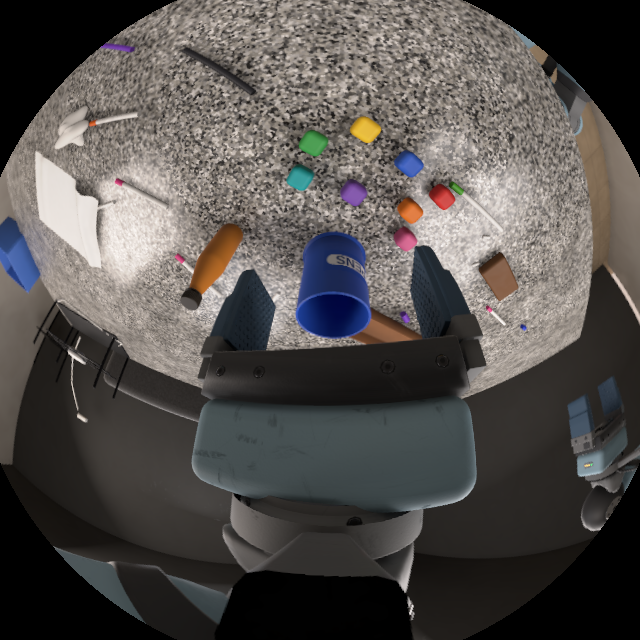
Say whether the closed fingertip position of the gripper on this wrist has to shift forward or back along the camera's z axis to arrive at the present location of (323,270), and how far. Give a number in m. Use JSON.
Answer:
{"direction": "forward", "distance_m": 0.135}

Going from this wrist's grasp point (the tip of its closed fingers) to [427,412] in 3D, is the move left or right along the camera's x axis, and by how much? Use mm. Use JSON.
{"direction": "right", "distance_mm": 20}

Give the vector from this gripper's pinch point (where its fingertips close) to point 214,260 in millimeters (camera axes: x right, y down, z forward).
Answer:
(-150, -54, 121)

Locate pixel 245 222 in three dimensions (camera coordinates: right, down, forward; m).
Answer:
(-0.120, -0.157, 0.301)

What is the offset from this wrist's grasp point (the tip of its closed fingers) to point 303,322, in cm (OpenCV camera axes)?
(-3.4, 2.9, 17.3)

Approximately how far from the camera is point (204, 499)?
135.6 cm

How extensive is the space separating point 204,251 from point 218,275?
41 millimetres

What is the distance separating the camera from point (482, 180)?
199 millimetres

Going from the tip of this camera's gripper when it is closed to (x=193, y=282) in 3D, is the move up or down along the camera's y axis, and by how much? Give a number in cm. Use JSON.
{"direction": "up", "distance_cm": 2.1}

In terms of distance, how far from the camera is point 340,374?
6.3 centimetres

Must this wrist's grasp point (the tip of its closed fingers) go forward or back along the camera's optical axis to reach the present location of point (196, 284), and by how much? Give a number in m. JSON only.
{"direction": "forward", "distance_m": 0.100}

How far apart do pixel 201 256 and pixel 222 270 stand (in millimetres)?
37

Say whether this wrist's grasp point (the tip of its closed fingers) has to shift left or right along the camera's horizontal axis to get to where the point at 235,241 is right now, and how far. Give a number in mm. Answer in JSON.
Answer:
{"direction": "left", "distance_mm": 140}

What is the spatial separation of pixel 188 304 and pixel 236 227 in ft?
0.503

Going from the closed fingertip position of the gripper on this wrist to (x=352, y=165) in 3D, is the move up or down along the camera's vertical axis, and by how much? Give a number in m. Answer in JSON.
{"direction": "up", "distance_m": 0.178}

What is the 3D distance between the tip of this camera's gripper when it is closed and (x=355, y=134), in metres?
0.191

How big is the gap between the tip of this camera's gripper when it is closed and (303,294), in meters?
0.136

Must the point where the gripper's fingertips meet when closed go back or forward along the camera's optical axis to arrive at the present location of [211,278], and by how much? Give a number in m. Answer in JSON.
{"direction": "forward", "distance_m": 0.118}

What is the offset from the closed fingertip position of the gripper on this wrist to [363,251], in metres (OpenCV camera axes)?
(0.063, -0.089, 0.208)

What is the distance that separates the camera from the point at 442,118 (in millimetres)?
145
